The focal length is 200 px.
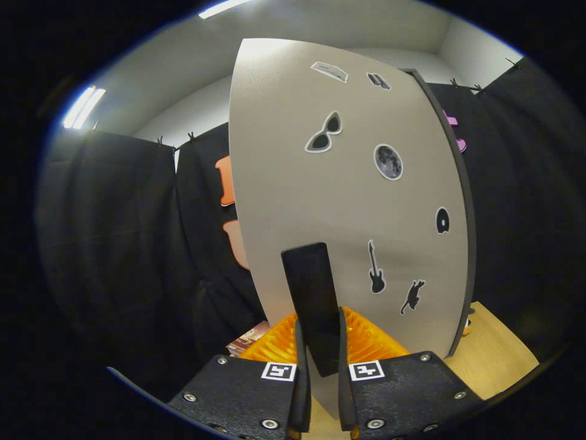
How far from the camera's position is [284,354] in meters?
0.077

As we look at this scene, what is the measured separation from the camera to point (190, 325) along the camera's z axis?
864 mm

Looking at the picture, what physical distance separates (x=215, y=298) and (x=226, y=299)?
2.75 inches

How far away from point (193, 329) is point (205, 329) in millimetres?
76

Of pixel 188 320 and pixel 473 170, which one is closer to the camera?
pixel 473 170

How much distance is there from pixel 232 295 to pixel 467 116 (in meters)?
1.565

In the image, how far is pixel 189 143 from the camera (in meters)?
1.242

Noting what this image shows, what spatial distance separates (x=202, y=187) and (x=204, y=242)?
1.231 feet

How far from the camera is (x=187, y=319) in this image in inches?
34.27

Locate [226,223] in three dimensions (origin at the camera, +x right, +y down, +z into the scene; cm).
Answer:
(-36.8, 1.8, 105.5)

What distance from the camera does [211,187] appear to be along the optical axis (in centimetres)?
111.3

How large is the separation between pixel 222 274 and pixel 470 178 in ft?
4.287

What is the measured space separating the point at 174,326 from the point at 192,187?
939 mm

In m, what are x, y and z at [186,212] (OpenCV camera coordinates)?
(-0.668, -0.060, 1.123)

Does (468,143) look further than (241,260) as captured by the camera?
No

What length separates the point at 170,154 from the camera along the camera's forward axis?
3.842ft

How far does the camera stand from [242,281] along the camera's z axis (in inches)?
39.54

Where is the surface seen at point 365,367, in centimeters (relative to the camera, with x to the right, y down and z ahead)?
(2.5, 6.7, 5.4)

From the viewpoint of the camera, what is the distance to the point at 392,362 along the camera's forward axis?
0.173ft

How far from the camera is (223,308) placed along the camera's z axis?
994 millimetres
